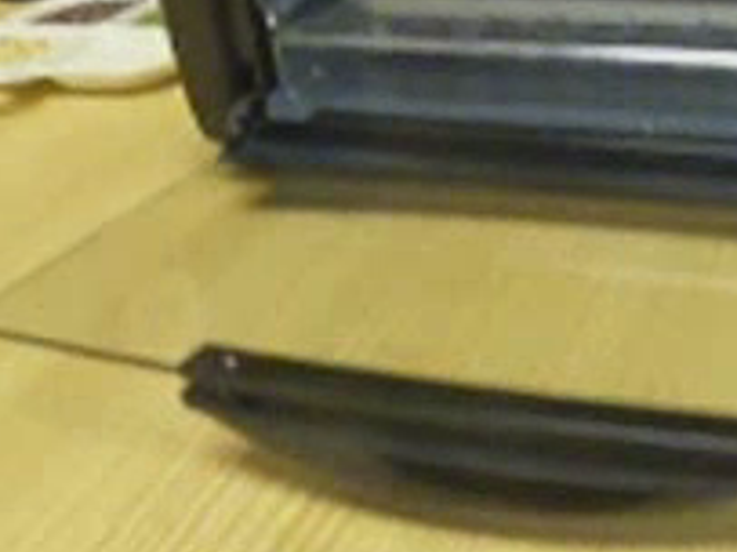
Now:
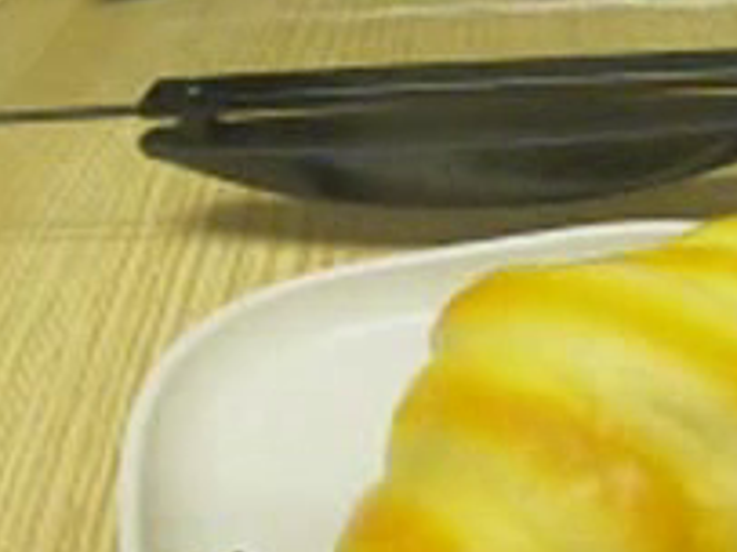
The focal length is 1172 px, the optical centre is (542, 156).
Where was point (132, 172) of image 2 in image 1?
[179, 411]
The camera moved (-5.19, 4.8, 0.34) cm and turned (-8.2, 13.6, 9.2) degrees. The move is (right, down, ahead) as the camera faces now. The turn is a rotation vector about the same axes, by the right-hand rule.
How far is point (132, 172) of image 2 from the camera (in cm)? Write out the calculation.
Match in image 1: (179, 411)
Lens distortion: too large to triangulate
Depth by eye ≈ 28.4 cm
